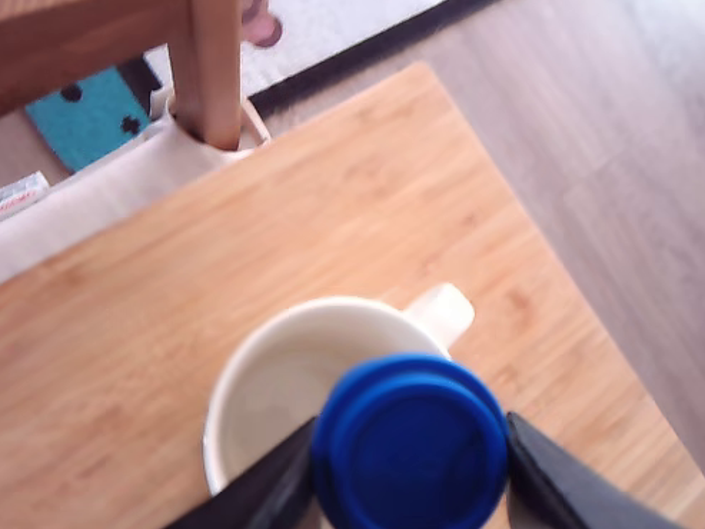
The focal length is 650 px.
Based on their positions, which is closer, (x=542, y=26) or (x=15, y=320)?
(x=15, y=320)

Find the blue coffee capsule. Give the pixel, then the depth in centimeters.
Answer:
[411, 453], 11.2 centimeters

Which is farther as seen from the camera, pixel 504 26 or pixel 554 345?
pixel 504 26

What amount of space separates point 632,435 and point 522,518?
0.744ft

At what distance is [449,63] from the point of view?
4.106 ft

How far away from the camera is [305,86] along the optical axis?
1.126m

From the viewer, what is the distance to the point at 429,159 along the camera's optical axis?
1.005ft

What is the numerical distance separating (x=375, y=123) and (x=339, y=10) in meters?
0.943

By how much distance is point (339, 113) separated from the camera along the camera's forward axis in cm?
29.8

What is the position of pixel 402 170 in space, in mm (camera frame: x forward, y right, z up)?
(301, 23, 44)

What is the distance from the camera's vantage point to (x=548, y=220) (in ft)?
4.181

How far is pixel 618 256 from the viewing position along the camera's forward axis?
131.6 centimetres

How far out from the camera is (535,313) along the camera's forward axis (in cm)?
30.4

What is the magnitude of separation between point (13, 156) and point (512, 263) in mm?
819

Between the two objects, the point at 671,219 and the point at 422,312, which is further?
the point at 671,219

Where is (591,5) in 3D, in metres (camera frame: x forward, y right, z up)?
(1.398, 0.516, 0.561)

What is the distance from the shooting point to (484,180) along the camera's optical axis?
0.312m

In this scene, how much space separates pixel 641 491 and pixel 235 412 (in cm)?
19.3
